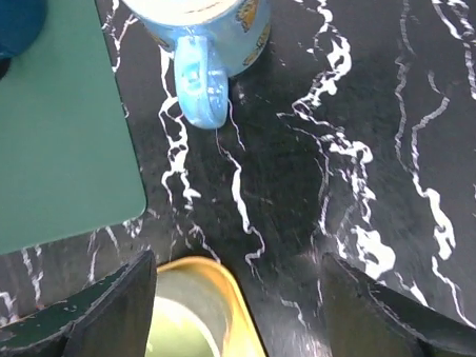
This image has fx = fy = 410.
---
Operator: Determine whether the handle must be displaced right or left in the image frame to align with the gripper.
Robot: Right
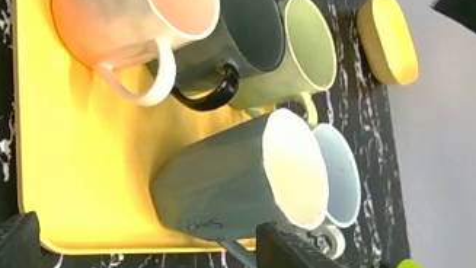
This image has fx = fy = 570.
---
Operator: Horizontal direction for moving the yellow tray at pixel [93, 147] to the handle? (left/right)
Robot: Right
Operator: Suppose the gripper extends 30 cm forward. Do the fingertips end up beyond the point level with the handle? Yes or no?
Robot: Yes
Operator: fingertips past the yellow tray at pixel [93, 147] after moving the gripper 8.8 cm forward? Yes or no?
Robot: No
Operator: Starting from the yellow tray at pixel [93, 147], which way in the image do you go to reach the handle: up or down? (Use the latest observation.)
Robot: Up
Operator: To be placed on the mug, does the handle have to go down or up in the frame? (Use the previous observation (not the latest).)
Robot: Up
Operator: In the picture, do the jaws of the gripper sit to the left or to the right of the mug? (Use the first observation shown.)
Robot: Right
